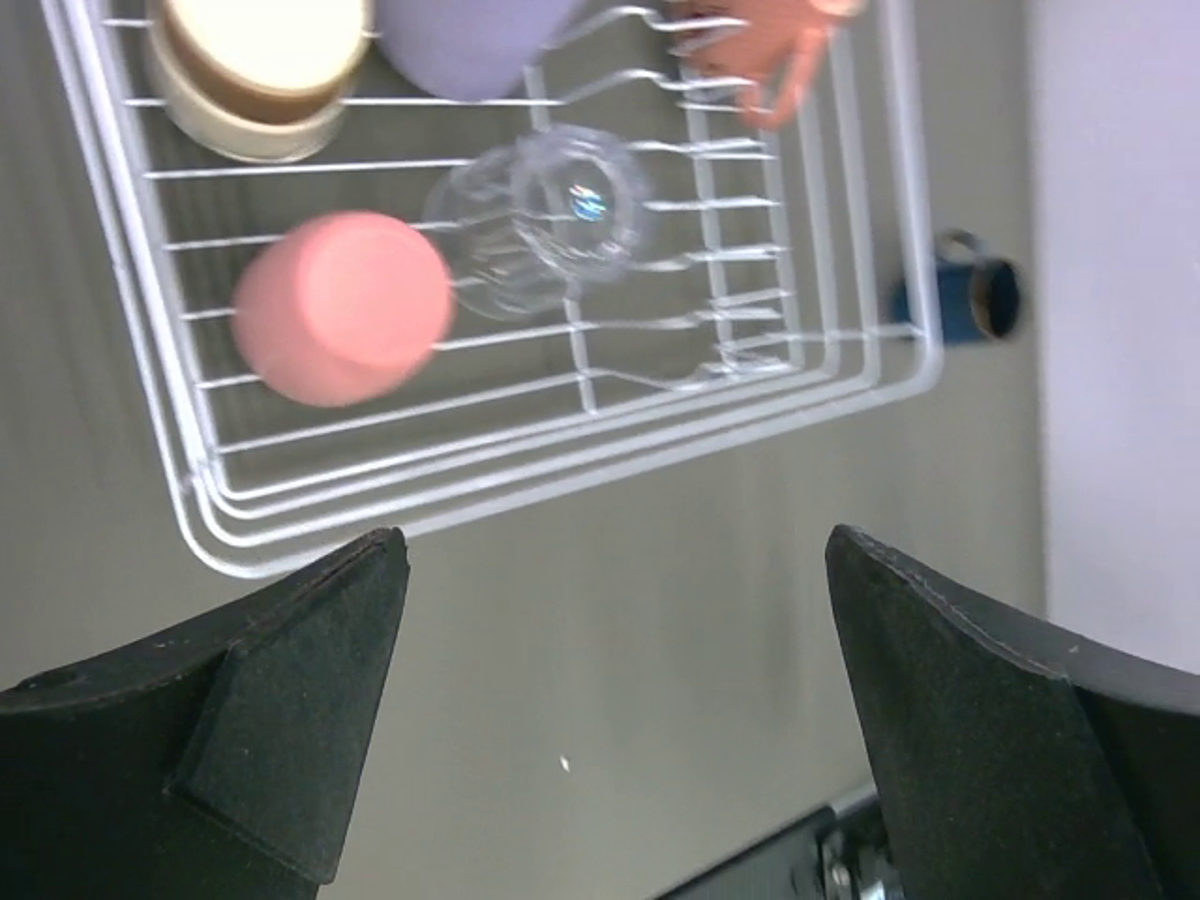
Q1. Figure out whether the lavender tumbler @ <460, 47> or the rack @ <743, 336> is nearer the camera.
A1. The lavender tumbler.

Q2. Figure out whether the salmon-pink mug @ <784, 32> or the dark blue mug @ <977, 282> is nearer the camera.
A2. The salmon-pink mug.

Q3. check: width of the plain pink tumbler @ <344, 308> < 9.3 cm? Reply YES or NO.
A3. YES.

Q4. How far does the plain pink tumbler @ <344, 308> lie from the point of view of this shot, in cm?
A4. 24.6 cm.

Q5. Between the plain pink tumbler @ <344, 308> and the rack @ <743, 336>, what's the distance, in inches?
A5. 12.4 in.

